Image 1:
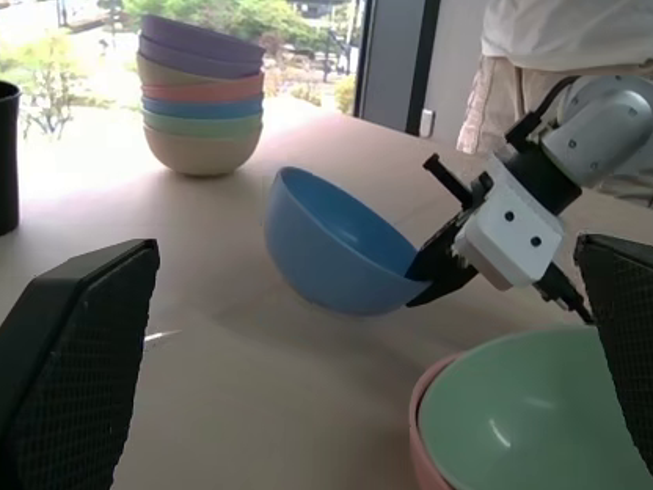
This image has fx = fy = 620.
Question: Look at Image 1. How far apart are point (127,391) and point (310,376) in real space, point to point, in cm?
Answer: Around 29.9 centimeters.

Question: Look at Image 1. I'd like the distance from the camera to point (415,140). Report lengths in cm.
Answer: Around 86.6 centimeters.

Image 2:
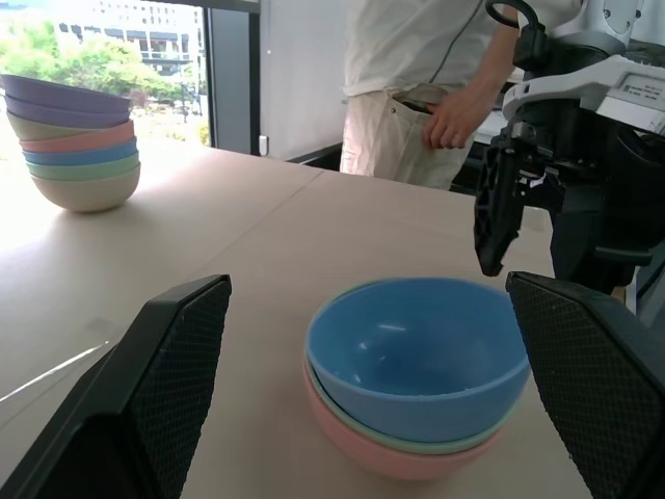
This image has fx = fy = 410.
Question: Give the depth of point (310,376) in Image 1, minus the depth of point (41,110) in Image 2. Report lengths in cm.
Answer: -8.6 centimeters.

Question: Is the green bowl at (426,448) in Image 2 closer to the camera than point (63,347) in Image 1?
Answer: No.

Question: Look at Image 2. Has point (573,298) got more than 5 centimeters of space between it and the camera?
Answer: Yes.

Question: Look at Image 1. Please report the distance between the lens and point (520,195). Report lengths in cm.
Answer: Around 33.7 centimeters.

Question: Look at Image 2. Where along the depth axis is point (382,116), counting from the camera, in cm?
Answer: Around 90.9 centimeters.

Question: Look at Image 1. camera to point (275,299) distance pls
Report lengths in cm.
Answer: Around 45.1 centimeters.

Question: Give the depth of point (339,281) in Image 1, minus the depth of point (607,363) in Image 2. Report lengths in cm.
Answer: 31.3 centimeters.

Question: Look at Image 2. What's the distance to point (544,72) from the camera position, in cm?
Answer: Around 25.4 centimeters.

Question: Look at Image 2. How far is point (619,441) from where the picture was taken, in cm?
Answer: Around 6.3 centimeters.

